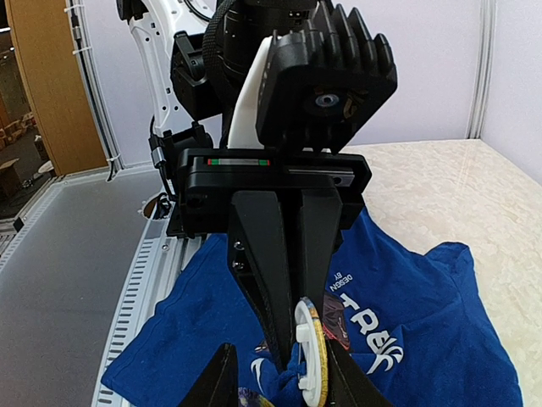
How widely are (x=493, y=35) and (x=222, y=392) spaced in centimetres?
92.0

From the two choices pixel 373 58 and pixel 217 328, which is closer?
pixel 373 58

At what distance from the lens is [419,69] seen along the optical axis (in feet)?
2.007

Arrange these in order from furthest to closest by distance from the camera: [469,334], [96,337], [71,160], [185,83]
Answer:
[71,160]
[96,337]
[469,334]
[185,83]

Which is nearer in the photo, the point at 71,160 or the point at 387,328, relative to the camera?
the point at 387,328

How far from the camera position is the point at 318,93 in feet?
0.244

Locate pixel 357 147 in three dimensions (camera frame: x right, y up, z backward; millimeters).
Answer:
(202, 132, -659)

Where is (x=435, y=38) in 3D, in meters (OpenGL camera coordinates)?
(0.410, 0.414, -0.565)

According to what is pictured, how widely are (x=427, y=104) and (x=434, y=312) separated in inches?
23.49

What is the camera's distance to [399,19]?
539 millimetres

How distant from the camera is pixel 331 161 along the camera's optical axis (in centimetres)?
14.3

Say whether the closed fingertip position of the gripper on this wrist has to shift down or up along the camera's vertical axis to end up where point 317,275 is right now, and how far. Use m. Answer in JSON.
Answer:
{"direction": "up", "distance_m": 0.024}

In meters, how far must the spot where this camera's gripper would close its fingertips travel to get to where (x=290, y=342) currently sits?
0.011

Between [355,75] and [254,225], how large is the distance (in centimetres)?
7.0

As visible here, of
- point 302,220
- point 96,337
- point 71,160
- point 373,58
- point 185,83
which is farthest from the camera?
point 71,160

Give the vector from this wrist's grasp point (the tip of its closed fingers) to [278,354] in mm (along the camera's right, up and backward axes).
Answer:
(1, -7, -12)

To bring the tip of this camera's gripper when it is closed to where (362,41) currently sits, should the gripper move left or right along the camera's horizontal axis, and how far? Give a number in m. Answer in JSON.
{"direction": "right", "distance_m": 0.022}

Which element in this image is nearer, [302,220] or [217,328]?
[302,220]

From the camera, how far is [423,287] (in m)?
0.310

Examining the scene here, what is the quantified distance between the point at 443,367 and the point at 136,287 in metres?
0.390

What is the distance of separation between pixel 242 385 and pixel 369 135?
0.649 metres

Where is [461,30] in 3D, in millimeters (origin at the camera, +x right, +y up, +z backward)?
(493, 451, -551)

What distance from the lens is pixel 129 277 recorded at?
373 millimetres

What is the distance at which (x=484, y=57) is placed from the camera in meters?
0.575

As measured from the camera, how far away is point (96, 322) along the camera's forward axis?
1.008ft

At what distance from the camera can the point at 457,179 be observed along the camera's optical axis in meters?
0.516
